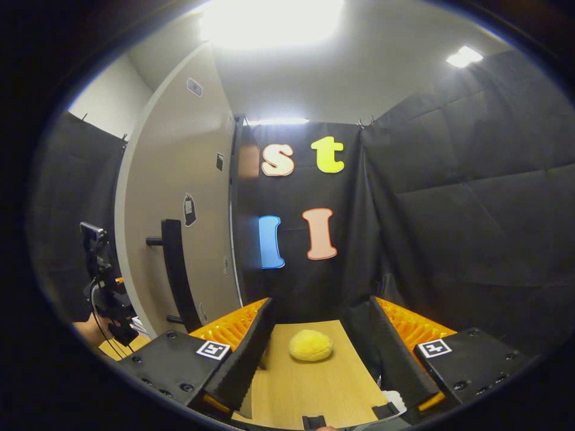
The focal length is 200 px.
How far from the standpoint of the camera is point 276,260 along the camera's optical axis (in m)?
0.87

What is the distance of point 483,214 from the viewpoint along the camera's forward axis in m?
0.32

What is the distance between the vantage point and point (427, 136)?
0.51 m

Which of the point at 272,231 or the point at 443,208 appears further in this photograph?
the point at 272,231

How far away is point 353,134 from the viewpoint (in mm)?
1000

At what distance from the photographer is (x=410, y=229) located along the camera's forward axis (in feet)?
1.99

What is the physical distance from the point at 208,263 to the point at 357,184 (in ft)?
2.82

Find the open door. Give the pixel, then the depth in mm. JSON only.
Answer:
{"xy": [175, 203], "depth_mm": 209}

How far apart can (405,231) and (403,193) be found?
0.17 metres

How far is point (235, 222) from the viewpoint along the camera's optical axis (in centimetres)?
43.0

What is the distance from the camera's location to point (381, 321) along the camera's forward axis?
95 mm

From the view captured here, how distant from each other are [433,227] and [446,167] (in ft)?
0.77

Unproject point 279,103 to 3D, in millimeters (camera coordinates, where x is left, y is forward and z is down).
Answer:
(92, 1120, -870)

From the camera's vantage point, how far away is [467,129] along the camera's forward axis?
1.104 ft

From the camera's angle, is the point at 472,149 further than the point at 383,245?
No

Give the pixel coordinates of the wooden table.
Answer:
(319, 389)

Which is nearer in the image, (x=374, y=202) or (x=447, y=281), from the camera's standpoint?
(x=447, y=281)

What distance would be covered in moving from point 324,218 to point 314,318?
585 millimetres

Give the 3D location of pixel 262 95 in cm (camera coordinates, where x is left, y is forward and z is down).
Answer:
(22.0, 108.6, -94.0)
